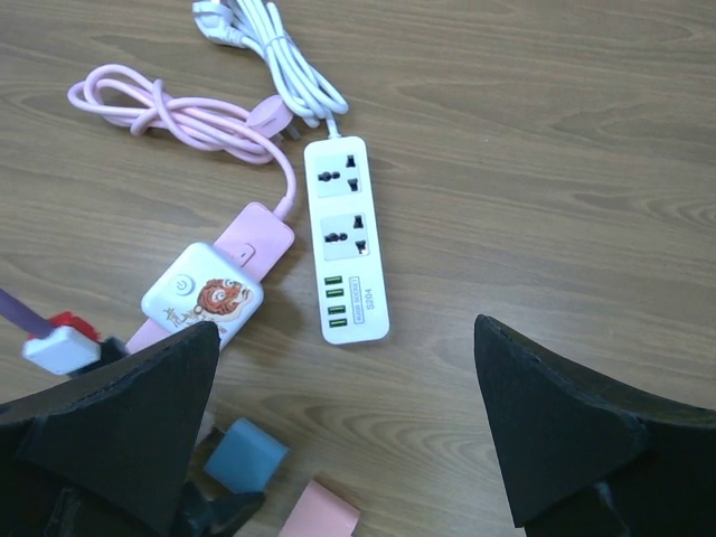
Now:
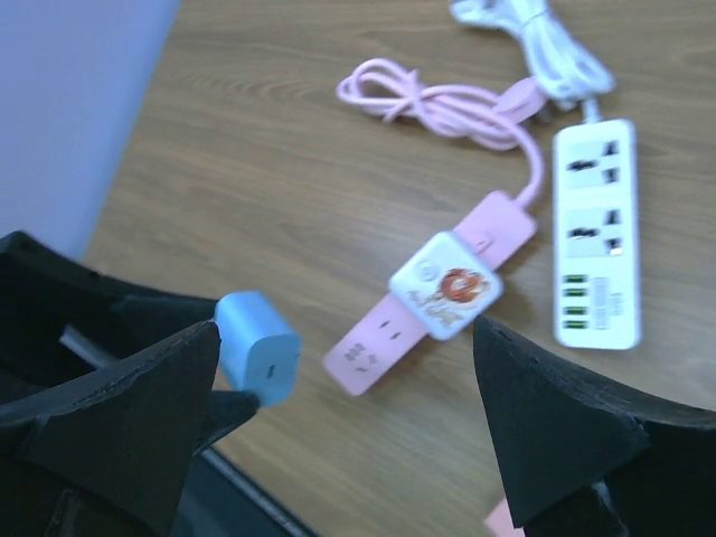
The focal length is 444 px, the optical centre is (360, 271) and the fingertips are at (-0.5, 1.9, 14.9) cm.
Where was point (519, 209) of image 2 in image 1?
[279, 220]
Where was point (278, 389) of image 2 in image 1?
out of view
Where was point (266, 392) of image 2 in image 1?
out of view
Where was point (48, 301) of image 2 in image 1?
out of view
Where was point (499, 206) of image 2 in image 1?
[259, 217]
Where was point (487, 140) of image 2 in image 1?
[243, 153]
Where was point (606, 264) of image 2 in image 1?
[358, 264]
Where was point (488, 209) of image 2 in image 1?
[248, 221]
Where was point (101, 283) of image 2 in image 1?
out of view
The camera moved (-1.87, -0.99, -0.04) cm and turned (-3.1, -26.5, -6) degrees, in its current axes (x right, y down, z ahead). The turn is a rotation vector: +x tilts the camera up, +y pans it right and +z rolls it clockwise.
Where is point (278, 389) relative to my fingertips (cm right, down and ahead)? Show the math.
Match in image 1: out of view, so can't triangulate
Depth by eye ≈ 21.3 cm
Right of the camera = (x - centre x) × depth / focal length = (278 - 360) × 21.3 / 444 = -3.9 cm
Down from the camera = (y - centre y) × depth / focal length = (389 - 271) × 21.3 / 444 = 5.7 cm
Offset = (right, down, depth) - fingertips = (-3.9, 5.7, 21.3) - (-0.5, 1.9, 14.9) = (-3.4, 3.8, 6.4) cm
Between the fingers? no
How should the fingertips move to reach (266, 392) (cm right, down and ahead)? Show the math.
Match in image 1: out of view, so can't triangulate
Depth by eye ≈ 21.0 cm
Right of the camera = (x - centre x) × depth / focal length = (266 - 360) × 21.0 / 444 = -4.4 cm
Down from the camera = (y - centre y) × depth / focal length = (392 - 271) × 21.0 / 444 = 5.7 cm
Offset = (right, down, depth) - fingertips = (-4.4, 5.7, 21.0) - (-0.5, 1.9, 14.9) = (-3.9, 3.8, 6.1) cm
Between the fingers? no
